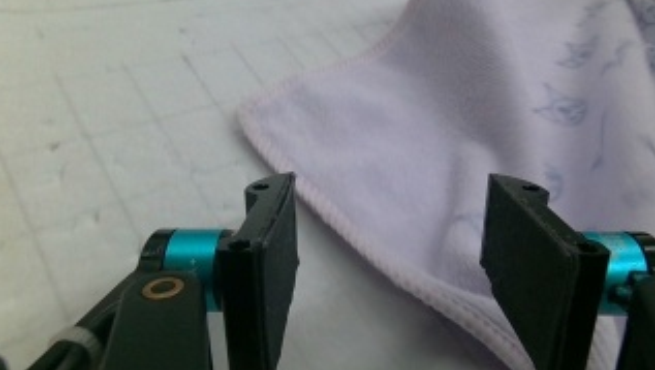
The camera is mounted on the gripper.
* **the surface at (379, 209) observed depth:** 12.9 centimeters.
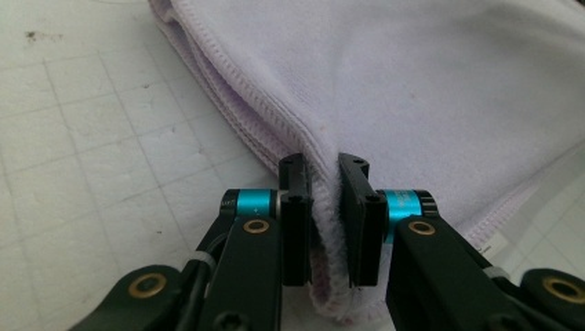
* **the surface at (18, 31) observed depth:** 12.6 centimeters.
